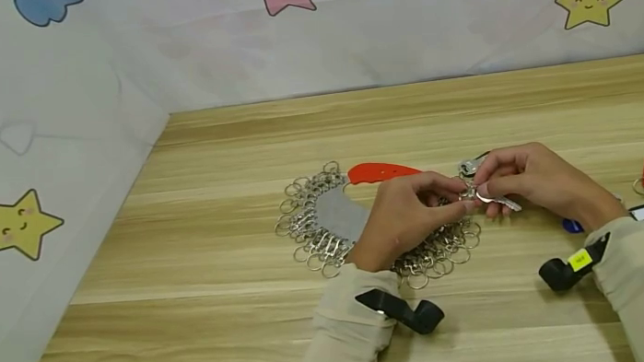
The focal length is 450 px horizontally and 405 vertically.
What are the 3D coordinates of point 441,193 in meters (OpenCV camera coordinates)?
(0.138, 0.017, 0.512)

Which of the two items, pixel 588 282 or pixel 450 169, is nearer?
pixel 588 282

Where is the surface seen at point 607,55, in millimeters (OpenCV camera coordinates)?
(423, -206, 593)

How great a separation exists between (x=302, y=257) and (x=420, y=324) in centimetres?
18.4

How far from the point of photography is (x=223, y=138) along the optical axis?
2.429 feet

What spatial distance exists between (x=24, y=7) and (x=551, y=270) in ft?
2.236

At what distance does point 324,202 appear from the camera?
1.931 ft

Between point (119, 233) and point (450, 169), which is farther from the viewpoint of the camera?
point (119, 233)

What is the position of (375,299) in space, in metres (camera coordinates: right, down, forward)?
(0.049, 0.118, 0.417)

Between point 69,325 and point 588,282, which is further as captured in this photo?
point 69,325

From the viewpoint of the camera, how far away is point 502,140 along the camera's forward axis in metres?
0.554

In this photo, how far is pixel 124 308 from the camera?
1.949 feet

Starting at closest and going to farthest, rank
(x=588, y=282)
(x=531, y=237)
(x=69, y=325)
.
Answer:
(x=588, y=282) → (x=531, y=237) → (x=69, y=325)

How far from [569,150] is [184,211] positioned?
1.678 feet

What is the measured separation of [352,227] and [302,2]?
0.338 meters

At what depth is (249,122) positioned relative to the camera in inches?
29.22

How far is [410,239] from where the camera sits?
463 millimetres

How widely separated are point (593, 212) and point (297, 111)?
46.8 centimetres

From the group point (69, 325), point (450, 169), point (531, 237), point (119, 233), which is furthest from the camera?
point (119, 233)

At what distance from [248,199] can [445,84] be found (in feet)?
1.114

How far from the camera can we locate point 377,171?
59.2 cm

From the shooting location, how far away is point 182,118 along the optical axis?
0.799 meters

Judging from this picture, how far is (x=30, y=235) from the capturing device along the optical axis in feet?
1.941
